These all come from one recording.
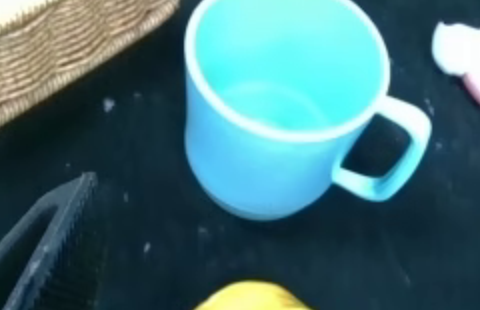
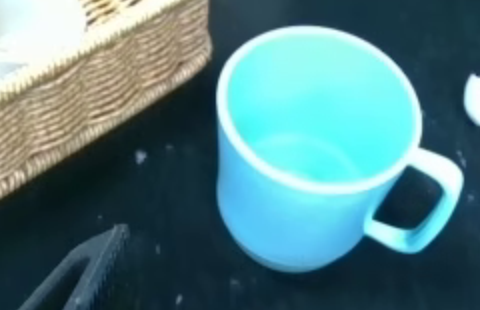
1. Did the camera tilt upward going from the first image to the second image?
yes
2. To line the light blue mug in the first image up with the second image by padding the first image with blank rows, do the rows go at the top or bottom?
top
